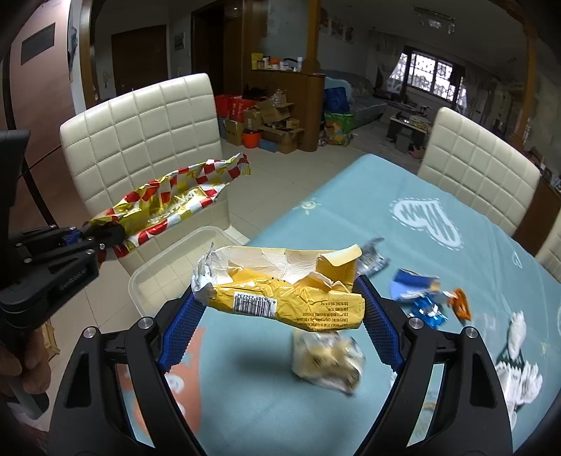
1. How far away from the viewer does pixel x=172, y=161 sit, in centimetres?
47.2 centimetres.
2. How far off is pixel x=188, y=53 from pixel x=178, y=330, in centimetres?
389.6 centimetres.
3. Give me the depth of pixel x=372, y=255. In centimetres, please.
27.1 centimetres.
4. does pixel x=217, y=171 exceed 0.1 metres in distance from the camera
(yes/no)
Yes.
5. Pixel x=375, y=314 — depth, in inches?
3.3 inches.
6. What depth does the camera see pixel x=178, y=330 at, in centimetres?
7.2 centimetres.
